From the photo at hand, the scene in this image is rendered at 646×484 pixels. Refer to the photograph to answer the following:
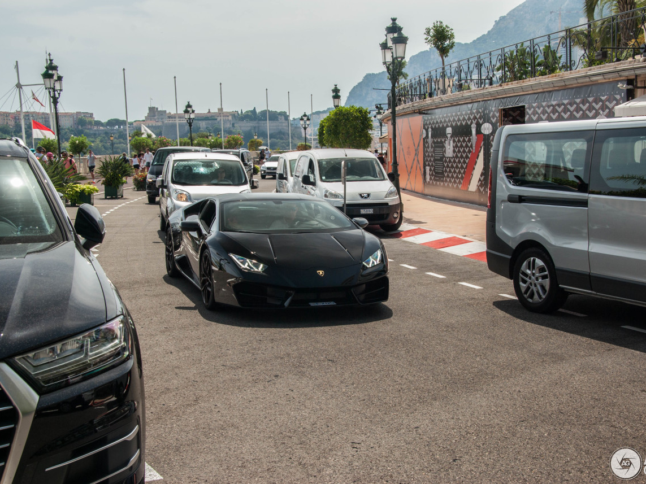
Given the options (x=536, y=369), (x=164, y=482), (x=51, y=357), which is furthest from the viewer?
(x=536, y=369)

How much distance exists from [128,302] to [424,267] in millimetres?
4730

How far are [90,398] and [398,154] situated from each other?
2860 centimetres

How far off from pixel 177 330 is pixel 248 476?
314cm

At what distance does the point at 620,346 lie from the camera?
5.70 m

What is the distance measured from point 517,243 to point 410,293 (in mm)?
1565

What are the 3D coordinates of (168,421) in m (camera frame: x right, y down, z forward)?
(-0.98, 1.14, 4.08)

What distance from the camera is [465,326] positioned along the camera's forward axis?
646 cm

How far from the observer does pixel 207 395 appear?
4534mm

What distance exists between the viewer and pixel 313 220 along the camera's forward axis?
7.83 meters

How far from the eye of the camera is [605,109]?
14598 mm

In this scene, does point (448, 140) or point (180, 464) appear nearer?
point (180, 464)

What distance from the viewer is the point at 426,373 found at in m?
4.97

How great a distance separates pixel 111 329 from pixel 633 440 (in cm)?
300

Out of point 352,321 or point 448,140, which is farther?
point 448,140

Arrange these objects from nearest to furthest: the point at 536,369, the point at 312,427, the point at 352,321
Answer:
the point at 312,427
the point at 536,369
the point at 352,321

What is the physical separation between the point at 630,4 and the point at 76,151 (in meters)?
55.1

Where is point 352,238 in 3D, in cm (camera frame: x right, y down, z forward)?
(33, -5, 730)

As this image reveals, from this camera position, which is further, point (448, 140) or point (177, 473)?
point (448, 140)

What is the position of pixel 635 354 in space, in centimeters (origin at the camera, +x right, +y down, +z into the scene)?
(267, 96, 545)

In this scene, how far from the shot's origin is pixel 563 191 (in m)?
6.59

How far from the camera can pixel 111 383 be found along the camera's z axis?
2662mm

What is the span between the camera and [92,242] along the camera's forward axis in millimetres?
4046
